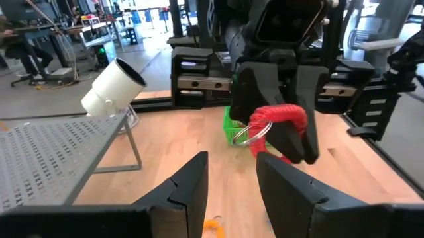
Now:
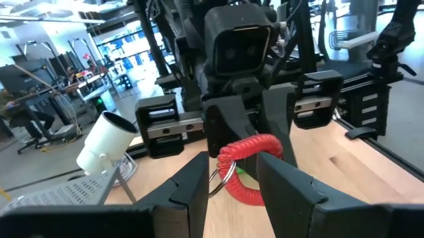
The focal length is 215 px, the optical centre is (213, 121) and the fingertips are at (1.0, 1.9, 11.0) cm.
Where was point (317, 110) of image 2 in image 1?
[337, 97]
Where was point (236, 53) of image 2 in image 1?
[282, 22]
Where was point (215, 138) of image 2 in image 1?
[241, 101]
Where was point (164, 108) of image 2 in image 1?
[198, 61]
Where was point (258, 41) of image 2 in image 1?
[306, 16]
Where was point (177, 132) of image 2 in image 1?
[204, 87]
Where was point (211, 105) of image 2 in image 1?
[246, 68]
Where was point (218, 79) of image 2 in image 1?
[256, 44]
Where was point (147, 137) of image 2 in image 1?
[176, 85]
